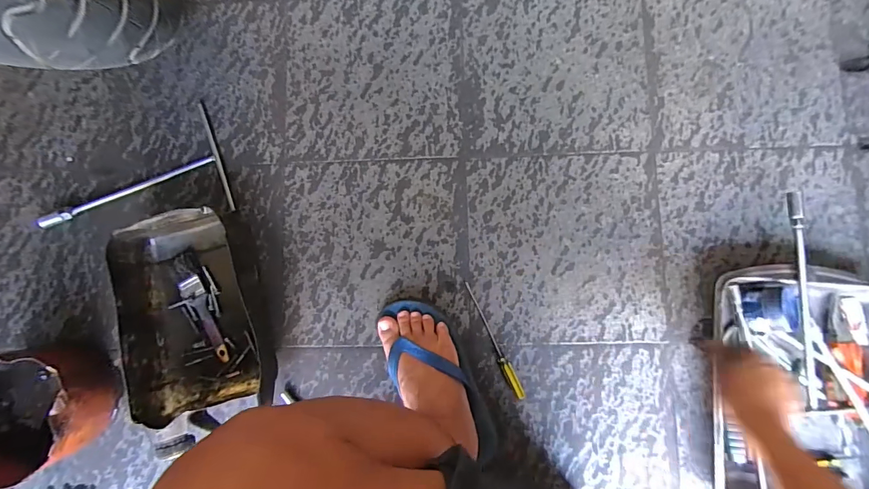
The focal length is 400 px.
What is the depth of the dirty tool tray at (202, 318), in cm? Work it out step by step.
Edge pixels: (169, 211), (209, 407)
Physical size across the line of sight ≈ 30.4 cm
Size in pixels = sqrt((209 - 169)^2 + (407 - 211)^2) = 200 px
Distance = focal length * physical size / size in pixels = 400 * 30.4 / 200 = 60.8 cm
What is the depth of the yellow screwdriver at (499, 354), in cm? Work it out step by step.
Edge pixels: (463, 281), (522, 399)
Physical size across the line of sight ≈ 20.1 cm
Size in pixels = sqrt((522 - 463)^2 + (399 - 281)^2) = 132 px
Distance = focal length * physical size / size in pixels = 400 * 20.1 / 132 = 60.9 cm
